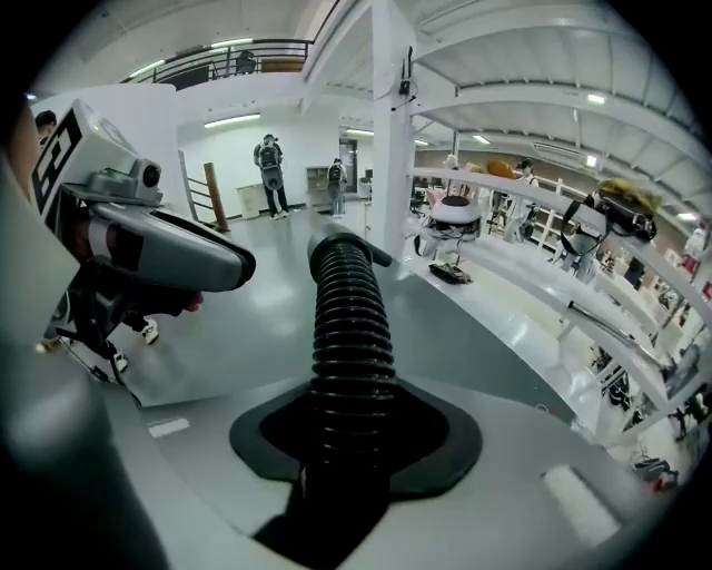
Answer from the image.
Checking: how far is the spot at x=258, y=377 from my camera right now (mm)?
about 615 mm
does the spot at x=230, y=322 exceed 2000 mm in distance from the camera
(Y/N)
N
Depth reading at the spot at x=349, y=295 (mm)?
about 97 mm
